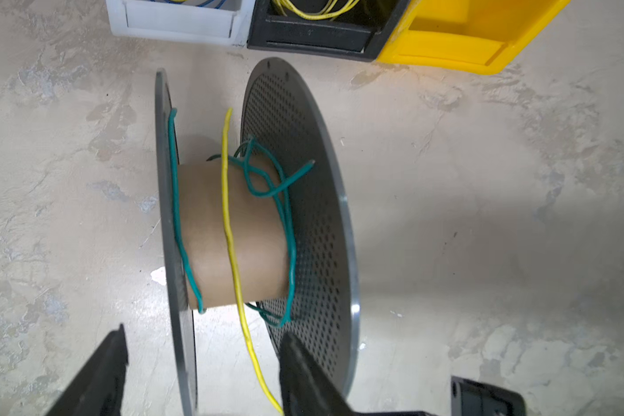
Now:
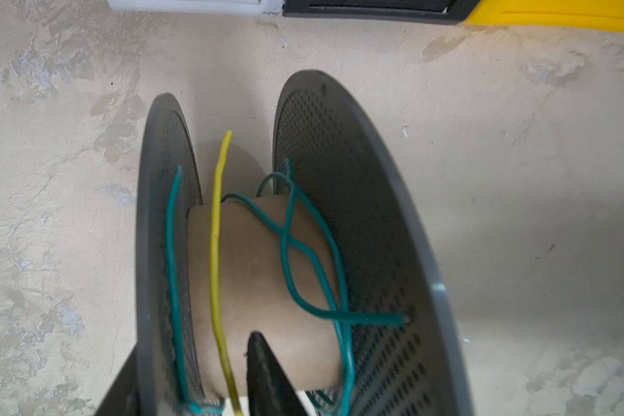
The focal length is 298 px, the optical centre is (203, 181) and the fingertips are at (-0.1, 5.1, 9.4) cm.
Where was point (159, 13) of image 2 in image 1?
[151, 41]
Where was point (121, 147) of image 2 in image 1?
[113, 148]
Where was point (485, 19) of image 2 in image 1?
[389, 59]
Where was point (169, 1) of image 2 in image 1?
[160, 31]
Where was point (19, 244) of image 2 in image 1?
[11, 236]
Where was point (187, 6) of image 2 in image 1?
[174, 36]
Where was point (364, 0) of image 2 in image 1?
[306, 40]
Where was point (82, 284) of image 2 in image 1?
[69, 273]
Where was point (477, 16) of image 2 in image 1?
[383, 56]
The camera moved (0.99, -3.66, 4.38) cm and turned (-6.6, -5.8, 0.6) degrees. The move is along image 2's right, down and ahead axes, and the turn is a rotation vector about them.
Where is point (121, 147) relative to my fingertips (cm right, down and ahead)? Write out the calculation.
Match in image 1: (113, 148)
Lens distortion: small
With the camera's turn undone = (113, 148) rotated by (6.6, 5.8, -0.6) degrees = (143, 115)
Parallax in y = 115 − 147 = -32 px
Pixels from centre = 115 − 181 = -66 px
Depth = (focal length × move down − pixels from centre × move ahead) / parallax = (298 × (-3.66) − (-66) × 4.38) / (-32) = (-1090.68 − (-289.08)) / (-32) = -801.6 / (-32) = 25.1 cm
Right of the camera ≈ -6.8 cm
Down from the camera ≈ -2.7 cm
From the fingertips = (right, down, depth) − fingertips = (-6.8, -2.7, 25.1) − (-0.1, 5.1, 9.4) = (-6.7, -7.8, 15.7) cm
Would closing now pinch that exact spot? no
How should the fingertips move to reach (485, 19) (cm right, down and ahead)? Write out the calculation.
Match in image 1: (389, 59)
Lens distortion: small
With the camera's turn undone = (389, 59) rotated by (6.6, 5.8, -0.6) degrees = (445, 3)
Parallax in x = 445 − 485 = -40 px
Pixels from centre = 445 − 203 = 242 px
Depth = (focal length × move right − pixels from centre × move ahead) / parallax = (298 × 0.99 − 242 × 4.38) / (-40) = (295.02 − 1059.96) / (-40) = -764.94 / (-40) = 19.1 cm
Right of the camera ≈ 18.2 cm
Down from the camera ≈ -9.7 cm
From the fingertips = (right, down, depth) − fingertips = (18.2, -9.7, 19.1) − (-0.1, 5.1, 9.4) = (18.3, -14.8, 9.7) cm
Would closing now pinch that exact spot? no
